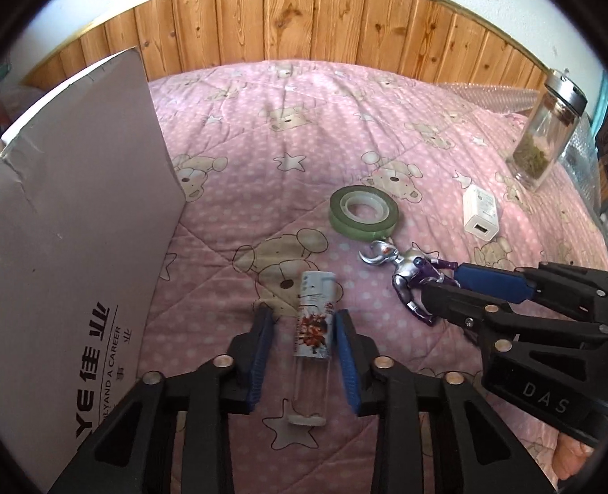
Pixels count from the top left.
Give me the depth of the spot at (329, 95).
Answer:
279 millimeters
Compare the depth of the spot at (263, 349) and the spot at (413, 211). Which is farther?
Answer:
the spot at (413, 211)
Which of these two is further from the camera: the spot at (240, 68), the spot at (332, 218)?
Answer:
the spot at (240, 68)
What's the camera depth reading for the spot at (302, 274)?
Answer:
133 millimeters
